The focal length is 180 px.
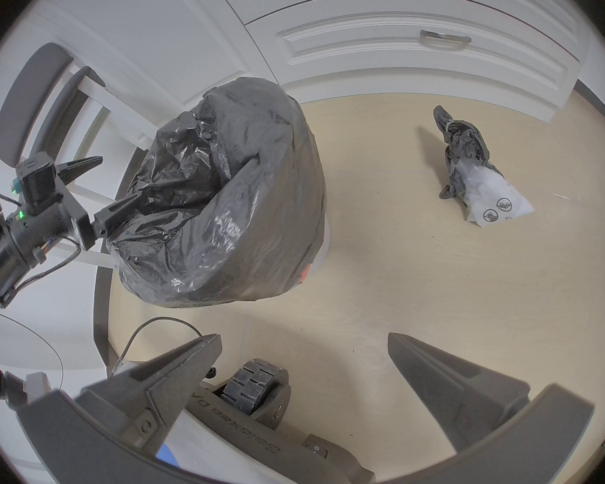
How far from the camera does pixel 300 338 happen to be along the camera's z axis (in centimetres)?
29.5

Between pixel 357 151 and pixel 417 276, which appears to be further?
pixel 357 151

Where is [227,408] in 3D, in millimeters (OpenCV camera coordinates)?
(-84, 185, 144)

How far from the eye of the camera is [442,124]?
0.217m

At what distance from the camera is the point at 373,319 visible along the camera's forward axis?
0.265 meters

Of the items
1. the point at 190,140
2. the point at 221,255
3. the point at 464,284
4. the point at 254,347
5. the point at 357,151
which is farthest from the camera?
the point at 357,151

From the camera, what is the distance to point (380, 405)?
217 millimetres

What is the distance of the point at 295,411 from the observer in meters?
0.260

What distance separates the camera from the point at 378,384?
0.229 m

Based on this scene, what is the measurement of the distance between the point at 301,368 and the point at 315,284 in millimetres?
156

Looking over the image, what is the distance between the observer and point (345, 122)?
0.385m

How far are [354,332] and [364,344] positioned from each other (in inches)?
1.00

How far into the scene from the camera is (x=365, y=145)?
0.352m

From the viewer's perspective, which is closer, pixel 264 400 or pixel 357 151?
pixel 264 400

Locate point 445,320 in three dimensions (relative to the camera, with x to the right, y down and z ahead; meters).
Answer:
(0.226, 0.121, 0.222)

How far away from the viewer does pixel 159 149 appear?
0.567 ft

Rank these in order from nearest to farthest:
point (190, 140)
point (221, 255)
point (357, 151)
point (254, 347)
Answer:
1. point (221, 255)
2. point (190, 140)
3. point (254, 347)
4. point (357, 151)

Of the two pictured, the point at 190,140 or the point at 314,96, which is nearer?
the point at 190,140

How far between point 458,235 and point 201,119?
40.7 centimetres

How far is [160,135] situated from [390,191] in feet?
1.214

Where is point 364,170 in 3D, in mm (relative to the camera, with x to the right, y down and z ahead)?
(125, -143, 339)

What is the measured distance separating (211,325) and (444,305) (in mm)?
470

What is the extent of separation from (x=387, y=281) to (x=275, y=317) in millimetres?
210
